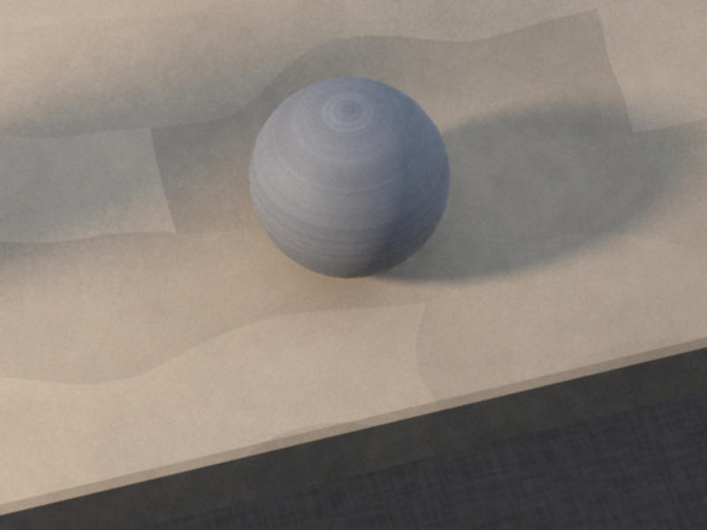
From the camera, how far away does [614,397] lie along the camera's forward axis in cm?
40.8

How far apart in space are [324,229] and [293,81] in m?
0.10

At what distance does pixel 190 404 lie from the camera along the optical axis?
38.7cm

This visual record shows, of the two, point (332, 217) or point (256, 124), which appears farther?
point (256, 124)

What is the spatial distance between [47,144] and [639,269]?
0.19 m

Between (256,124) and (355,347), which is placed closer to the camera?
(355,347)

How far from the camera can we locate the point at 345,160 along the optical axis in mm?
368

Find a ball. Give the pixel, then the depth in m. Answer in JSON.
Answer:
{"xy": [349, 177], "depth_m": 0.369}

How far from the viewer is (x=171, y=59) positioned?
0.47 metres

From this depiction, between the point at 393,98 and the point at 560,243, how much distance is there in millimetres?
73

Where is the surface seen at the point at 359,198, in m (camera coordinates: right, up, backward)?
(0.002, 0.018, -0.370)

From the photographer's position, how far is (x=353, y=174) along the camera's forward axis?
0.37 m

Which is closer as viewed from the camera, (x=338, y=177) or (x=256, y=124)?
(x=338, y=177)

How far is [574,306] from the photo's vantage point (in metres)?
0.40

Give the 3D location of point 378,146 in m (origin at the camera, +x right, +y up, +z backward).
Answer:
(0.007, 0.031, -0.370)

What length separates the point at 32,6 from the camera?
1.577ft

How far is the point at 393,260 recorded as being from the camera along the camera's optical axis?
386 millimetres
